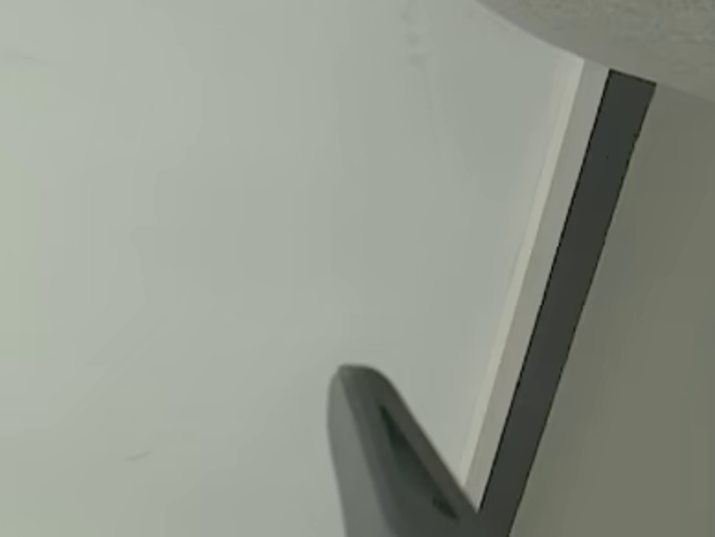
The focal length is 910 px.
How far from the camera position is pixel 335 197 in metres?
0.724

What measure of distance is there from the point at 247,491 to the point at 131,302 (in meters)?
0.222

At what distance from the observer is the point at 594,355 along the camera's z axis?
0.829m

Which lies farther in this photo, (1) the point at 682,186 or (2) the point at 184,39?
(1) the point at 682,186

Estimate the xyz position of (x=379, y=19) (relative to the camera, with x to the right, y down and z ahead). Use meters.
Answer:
(0.013, -0.182, 0.682)

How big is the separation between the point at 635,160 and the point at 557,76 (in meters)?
0.106

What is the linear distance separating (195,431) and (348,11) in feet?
1.194

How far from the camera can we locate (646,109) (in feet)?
2.563

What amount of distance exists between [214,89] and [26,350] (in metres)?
0.255

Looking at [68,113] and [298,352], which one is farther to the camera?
[298,352]

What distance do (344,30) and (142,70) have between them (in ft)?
0.496

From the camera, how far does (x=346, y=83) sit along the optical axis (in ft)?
2.273

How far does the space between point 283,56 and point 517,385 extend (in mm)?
366

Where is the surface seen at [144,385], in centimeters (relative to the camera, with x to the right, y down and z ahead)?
(-17.8, 9.8, 72.9)

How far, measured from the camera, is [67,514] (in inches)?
29.57

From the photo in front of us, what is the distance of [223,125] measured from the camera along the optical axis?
0.672 meters

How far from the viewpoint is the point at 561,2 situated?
13.20 inches

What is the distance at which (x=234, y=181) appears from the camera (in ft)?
2.263

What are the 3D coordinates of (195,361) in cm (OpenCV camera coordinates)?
(-13.5, 7.8, 73.7)

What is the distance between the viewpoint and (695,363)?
2.367 feet
